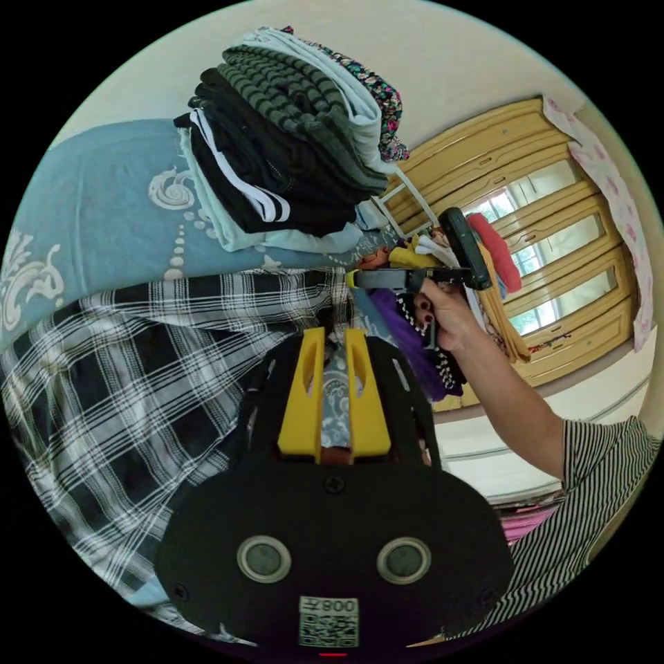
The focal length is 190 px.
A straight line from the surface at <226, 331> to the surface at <341, 206> would be 42cm long.
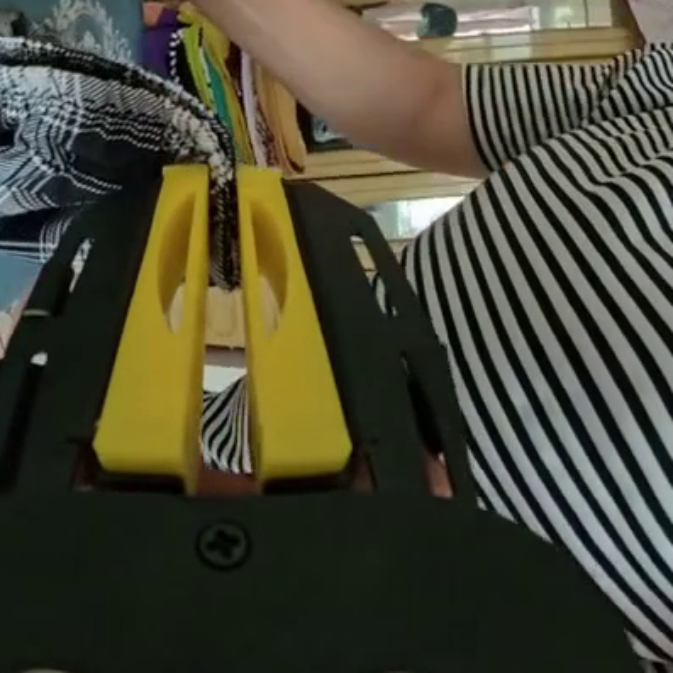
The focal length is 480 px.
A straight line from the surface at <43, 0> to the surface at <143, 419> would be 94cm long.
